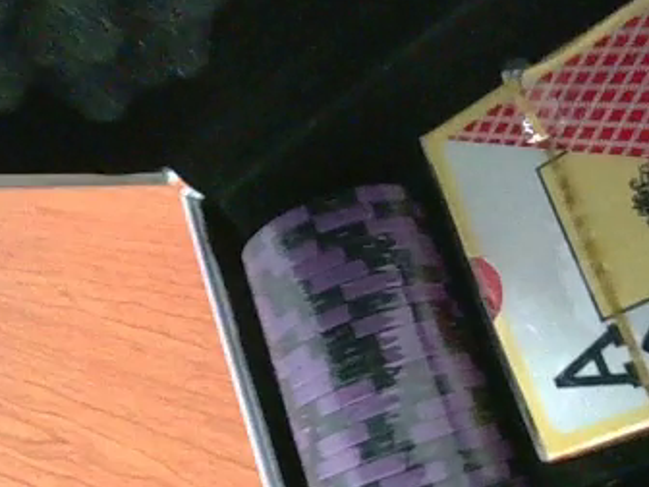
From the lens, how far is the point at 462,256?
0.140m

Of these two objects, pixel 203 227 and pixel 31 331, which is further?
pixel 31 331

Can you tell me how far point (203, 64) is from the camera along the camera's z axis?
0.522ft

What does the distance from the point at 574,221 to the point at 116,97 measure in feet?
0.302

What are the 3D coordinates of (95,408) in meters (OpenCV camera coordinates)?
(-0.076, 0.055, 0.249)

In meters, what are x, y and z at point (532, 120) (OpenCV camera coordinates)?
(0.036, -0.021, 0.132)

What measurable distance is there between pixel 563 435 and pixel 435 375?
0.077ft

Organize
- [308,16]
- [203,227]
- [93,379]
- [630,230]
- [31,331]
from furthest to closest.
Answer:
[31,331]
[93,379]
[203,227]
[308,16]
[630,230]

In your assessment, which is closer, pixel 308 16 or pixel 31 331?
pixel 308 16

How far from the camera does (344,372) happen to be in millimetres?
131

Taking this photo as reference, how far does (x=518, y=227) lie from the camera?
0.433 feet

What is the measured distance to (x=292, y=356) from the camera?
0.139 metres

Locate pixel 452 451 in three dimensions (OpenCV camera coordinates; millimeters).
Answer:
(22, 35, 125)

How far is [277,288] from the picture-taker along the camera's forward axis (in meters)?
0.143

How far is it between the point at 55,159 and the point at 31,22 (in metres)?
0.030

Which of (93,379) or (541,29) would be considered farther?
(93,379)

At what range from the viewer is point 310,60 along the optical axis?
5.78 inches

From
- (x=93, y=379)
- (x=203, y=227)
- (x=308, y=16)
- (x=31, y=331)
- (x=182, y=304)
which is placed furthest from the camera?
(x=31, y=331)

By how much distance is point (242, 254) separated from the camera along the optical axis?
168mm

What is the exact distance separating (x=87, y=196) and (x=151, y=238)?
0.040 meters

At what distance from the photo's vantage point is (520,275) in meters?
0.131

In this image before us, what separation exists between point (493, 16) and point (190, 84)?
6.5 cm

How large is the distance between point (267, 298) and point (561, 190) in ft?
0.186
